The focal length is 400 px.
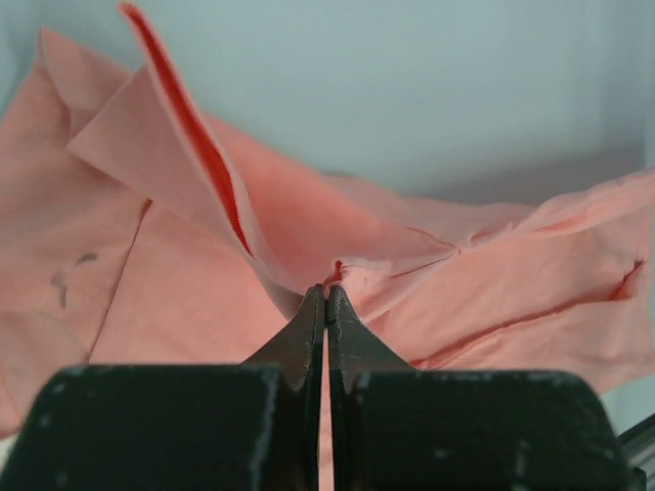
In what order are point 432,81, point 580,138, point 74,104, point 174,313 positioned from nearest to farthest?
point 74,104
point 174,313
point 432,81
point 580,138

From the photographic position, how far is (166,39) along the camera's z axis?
0.706 feet

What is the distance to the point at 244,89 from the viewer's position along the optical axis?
238 mm

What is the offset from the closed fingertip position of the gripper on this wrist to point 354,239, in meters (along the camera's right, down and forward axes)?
(0.018, -0.023, 0.096)

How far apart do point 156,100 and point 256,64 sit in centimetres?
9.0

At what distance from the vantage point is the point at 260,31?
23.9cm

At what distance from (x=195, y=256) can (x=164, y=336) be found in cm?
4.9

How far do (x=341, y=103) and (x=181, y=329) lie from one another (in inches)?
7.05

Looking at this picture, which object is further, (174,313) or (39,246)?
(174,313)

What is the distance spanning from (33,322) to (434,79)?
307 mm

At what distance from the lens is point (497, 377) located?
0.106 ft

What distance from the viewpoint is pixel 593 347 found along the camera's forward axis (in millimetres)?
415

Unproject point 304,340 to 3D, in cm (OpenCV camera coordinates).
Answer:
(-0.6, 2.2, 9.3)

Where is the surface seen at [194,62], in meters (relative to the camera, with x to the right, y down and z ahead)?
(-0.077, -0.106, 0.223)

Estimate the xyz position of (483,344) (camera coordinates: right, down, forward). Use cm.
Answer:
(13.6, 8.5, 34.5)

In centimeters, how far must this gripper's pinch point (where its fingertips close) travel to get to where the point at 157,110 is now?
10.9

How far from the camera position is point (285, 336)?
95 millimetres

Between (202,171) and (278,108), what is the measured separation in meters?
0.094

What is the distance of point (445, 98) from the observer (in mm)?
311

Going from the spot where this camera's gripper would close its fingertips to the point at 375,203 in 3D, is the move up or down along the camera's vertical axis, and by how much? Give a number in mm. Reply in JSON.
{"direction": "up", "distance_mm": 48}

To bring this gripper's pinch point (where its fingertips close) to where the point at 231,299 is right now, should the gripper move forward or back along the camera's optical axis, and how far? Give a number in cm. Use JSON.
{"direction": "forward", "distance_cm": 8.9}

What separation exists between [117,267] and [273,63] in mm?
153

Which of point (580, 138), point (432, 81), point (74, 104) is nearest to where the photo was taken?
point (74, 104)

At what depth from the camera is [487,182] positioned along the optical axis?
1.110 ft

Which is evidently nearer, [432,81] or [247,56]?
[247,56]

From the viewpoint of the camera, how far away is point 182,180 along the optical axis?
0.586 feet

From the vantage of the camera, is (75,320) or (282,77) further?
(282,77)
